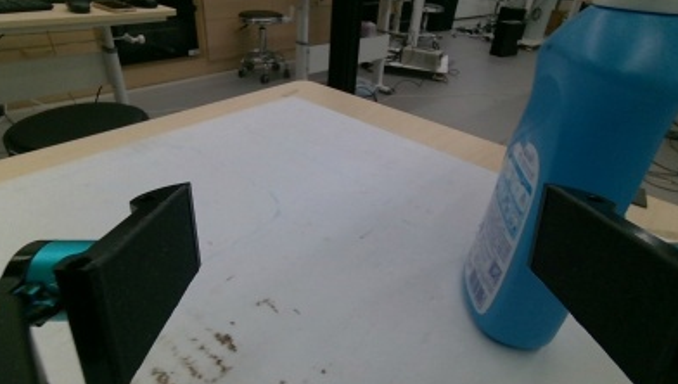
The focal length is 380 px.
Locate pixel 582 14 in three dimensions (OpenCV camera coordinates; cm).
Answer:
(10.2, -7.4, 15.8)

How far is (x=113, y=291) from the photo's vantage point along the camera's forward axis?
0.061 meters

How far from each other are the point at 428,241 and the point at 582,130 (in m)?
0.156

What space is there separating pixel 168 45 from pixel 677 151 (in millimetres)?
3192

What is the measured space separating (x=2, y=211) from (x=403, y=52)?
3.159m

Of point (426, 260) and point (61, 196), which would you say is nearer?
point (426, 260)

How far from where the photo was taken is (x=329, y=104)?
0.572 metres

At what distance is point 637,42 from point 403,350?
176 millimetres

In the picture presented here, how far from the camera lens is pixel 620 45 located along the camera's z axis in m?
0.140

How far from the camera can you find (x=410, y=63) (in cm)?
311.1

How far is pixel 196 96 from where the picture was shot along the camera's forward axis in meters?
2.380

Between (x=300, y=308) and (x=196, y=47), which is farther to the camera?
(x=196, y=47)

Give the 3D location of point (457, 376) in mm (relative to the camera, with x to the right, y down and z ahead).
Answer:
(63, 98, 200)

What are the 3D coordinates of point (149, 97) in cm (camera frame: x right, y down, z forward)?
(-117.4, -58.4, 229.0)

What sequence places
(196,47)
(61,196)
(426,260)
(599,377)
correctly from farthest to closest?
1. (196,47)
2. (61,196)
3. (426,260)
4. (599,377)

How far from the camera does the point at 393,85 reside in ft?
9.152

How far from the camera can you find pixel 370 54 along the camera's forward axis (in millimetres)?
2472

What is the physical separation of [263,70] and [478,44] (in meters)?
2.685

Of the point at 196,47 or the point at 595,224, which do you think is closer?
the point at 595,224

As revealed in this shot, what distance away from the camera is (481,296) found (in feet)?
0.718

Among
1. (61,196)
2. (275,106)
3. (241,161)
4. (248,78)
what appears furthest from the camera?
(248,78)

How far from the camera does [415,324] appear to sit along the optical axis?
0.740ft

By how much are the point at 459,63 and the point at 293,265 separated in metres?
3.681
